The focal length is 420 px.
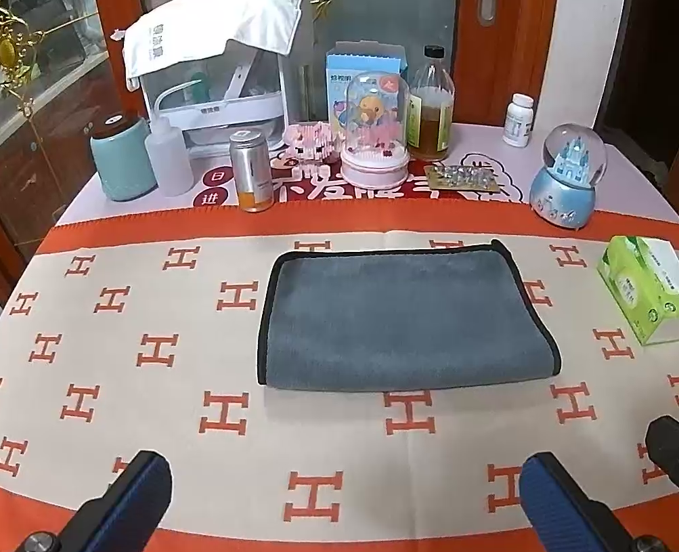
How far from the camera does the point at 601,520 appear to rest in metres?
0.07

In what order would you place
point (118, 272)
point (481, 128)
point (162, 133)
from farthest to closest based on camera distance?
point (481, 128) → point (162, 133) → point (118, 272)

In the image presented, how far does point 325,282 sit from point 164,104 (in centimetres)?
44.9

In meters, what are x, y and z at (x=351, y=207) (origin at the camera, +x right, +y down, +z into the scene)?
(0.016, -0.098, 0.590)

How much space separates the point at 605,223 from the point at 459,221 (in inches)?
10.33

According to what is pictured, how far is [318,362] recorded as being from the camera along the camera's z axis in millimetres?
376

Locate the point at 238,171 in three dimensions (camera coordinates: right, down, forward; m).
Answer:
(-0.137, -0.147, 0.550)

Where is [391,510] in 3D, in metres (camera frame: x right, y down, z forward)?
(0.043, 0.190, 0.300)

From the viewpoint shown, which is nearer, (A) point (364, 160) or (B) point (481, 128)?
(A) point (364, 160)

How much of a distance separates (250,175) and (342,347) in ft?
0.94

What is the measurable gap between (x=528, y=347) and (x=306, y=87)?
24.95 inches

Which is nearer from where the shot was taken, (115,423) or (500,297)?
(115,423)

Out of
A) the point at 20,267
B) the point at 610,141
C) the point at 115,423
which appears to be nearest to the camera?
the point at 115,423

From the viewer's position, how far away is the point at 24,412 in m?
0.36

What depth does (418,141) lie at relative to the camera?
66.4 centimetres

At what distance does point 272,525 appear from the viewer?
29.3 cm

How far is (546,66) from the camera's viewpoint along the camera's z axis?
714mm

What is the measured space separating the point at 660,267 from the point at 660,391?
0.504ft

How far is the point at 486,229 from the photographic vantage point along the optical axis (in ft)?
1.82

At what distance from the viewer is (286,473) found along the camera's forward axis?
326 millimetres

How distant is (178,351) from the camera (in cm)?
42.0

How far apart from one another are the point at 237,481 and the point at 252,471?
0.02m

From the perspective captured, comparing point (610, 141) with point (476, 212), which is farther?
point (610, 141)
